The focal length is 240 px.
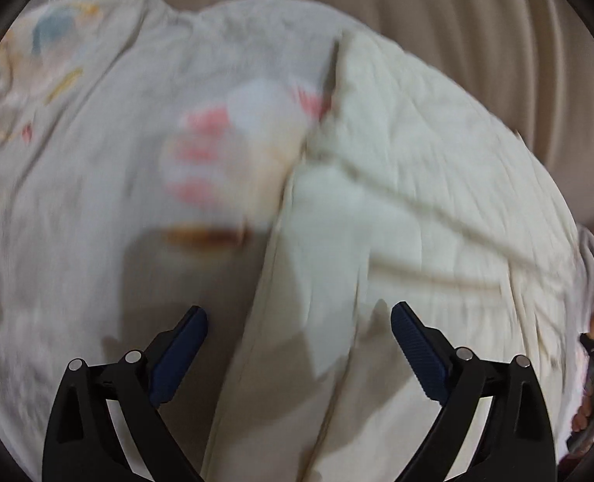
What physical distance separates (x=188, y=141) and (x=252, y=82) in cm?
8.3

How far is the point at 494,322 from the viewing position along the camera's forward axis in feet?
0.429

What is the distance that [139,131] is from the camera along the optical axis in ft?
0.445

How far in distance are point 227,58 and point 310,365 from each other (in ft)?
0.851

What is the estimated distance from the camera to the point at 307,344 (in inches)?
4.16

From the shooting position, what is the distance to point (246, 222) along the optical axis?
135 mm

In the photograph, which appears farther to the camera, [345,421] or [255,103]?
[255,103]

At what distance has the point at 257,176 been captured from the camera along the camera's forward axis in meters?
0.147

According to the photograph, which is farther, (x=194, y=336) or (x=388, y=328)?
(x=388, y=328)

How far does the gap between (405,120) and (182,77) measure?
0.661ft

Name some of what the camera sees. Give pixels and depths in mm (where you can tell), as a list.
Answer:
- pale printed bedsheet (85,179)
- patterned blanket (104,179): 117 mm
- cream quilted garment (414,187): 150 mm

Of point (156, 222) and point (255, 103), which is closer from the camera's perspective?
point (156, 222)

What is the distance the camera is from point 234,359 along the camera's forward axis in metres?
0.100

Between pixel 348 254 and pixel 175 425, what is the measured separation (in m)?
0.134

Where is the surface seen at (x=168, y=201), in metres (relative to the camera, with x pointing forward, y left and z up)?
(0.129, 0.078, 0.024)

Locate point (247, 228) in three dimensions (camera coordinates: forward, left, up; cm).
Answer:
(13.4, 2.8, 0.7)

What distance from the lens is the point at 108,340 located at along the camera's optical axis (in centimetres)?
8.8

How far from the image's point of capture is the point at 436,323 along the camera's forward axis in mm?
123
